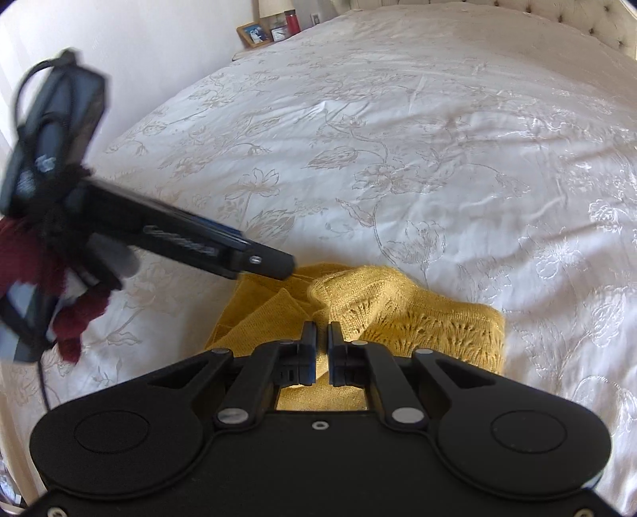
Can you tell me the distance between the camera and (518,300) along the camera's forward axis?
0.20m

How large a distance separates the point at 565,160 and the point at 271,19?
1.77 metres

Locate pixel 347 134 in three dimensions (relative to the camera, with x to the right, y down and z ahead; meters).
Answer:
(0.033, -0.172, 0.378)

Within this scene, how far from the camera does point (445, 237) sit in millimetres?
243

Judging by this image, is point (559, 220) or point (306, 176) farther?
point (306, 176)

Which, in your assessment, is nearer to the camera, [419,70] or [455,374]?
[455,374]

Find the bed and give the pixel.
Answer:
(398, 139)

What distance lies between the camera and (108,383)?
0.22 metres

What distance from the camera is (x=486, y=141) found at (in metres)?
0.32

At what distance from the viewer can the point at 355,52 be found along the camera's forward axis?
66.6 cm

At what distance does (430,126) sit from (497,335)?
0.30 metres

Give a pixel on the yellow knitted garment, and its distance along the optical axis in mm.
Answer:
(402, 314), 176 mm

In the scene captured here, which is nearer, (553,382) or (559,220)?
(553,382)

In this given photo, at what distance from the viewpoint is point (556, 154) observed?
27.9 cm

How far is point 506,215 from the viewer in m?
0.24

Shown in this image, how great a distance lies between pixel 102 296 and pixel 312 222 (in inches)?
7.78

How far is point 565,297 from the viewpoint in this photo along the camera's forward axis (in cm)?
18.0

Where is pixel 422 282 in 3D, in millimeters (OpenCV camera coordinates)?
(79, 17, 226)

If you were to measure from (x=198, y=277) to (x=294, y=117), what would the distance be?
1.020 ft
